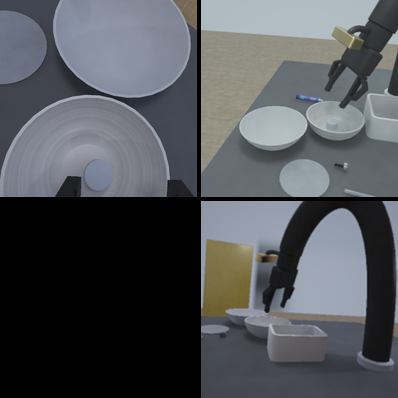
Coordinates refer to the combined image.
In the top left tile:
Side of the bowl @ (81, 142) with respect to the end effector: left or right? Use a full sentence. The bowl @ (81, 142) lies to the gripper's left.
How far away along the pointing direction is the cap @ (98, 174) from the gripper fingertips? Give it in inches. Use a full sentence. For the fingertips to be even with the cap @ (98, 174), the arm must advance 2.4in.
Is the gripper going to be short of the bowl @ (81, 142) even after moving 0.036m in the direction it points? Yes.
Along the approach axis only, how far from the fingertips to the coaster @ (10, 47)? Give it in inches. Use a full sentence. The approach depth from the fingertips to the coaster @ (10, 47) is about 4.6in.
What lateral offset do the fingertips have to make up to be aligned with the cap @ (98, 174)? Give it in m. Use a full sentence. With respect to the gripper tips, the lateral displacement of the cap @ (98, 174) is 0.024m left.
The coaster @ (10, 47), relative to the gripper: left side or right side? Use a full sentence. To center on the coaster @ (10, 47), the arm must translate left.
